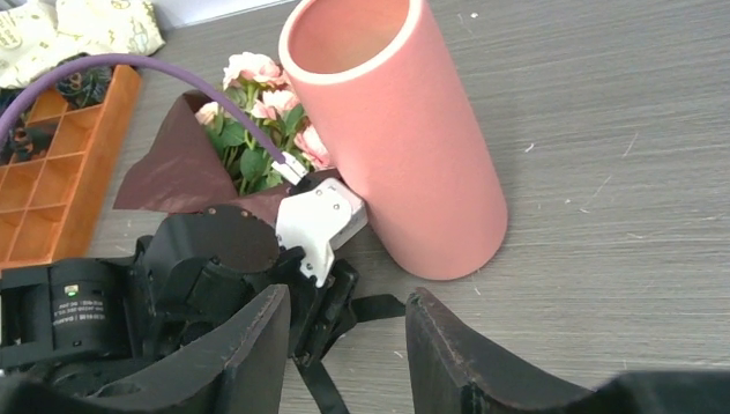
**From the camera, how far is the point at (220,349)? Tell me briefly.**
Close to 9.3 cm.

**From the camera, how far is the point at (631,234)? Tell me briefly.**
Close to 44.6 cm.

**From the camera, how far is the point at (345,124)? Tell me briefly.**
Close to 29.4 cm.

